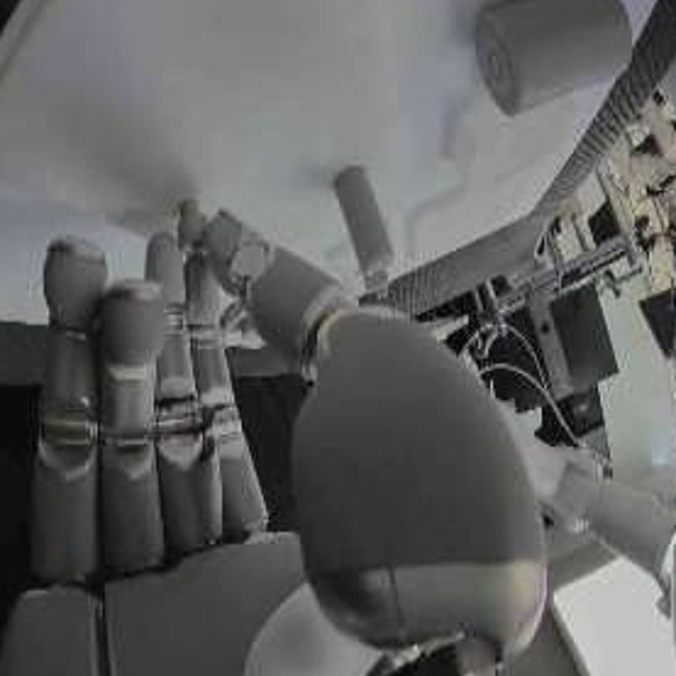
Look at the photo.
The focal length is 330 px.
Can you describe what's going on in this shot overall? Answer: A jointed robot hand fills the lower part of a mostly grey view, with its thumb in the foreground and its fingers to the left. Beyond it is a pale surface holding a thin cylindrical piece and a thicker cylinder. Off to the right there's a cluttered background with cables and dark equipment.
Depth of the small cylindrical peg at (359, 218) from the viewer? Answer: The depth of the small cylindrical peg at (359, 218) is 135 millimeters.
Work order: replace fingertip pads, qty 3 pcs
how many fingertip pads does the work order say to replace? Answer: The work order calls for 3 pcs.
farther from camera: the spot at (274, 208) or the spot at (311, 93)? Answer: Of the spot at (274, 208) and the spot at (311, 93), the one sitting further away is the spot at (274, 208).
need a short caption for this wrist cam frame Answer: Robot hand over a pale work surface
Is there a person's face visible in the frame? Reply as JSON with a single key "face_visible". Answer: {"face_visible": false}
